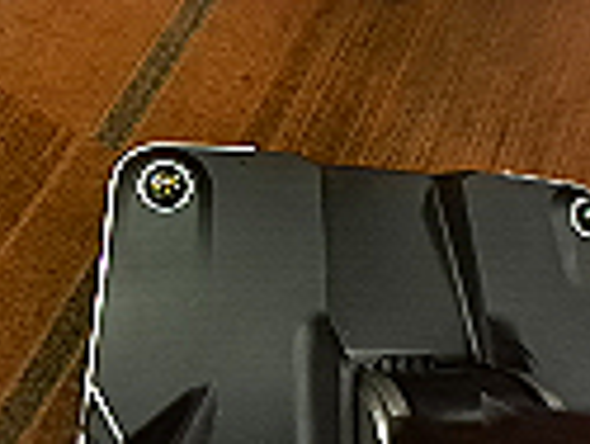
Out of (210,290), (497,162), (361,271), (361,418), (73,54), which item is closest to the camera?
(361,418)

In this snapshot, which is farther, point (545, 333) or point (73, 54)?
point (73, 54)

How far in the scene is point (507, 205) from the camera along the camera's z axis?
54.7 cm

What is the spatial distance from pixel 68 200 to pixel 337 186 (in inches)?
17.81

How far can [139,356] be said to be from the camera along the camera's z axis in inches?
15.51

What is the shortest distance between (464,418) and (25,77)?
2.620 feet

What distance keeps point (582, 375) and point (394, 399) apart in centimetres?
32.1

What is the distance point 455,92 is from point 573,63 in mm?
326

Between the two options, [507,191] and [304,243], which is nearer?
[304,243]

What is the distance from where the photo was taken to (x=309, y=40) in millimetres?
859

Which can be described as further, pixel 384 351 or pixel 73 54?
pixel 73 54

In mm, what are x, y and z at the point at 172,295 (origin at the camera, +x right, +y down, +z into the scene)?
(-120, 72, 415)

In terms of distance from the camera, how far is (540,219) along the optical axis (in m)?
0.56

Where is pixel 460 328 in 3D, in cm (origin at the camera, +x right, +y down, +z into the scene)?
(19.3, 12.5, 51.2)

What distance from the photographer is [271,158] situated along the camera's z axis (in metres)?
0.48

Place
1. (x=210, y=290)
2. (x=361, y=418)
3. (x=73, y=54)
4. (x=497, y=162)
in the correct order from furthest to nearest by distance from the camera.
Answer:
(x=497, y=162)
(x=73, y=54)
(x=210, y=290)
(x=361, y=418)

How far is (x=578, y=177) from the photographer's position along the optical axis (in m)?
0.93

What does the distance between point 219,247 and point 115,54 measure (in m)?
0.51

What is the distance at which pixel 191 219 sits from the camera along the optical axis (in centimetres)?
43.7

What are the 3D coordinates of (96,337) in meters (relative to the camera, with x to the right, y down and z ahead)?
(-0.183, 0.107, 0.388)

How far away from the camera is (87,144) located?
709 millimetres

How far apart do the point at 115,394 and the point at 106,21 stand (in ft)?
2.18

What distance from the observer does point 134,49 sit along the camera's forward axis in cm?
76.2
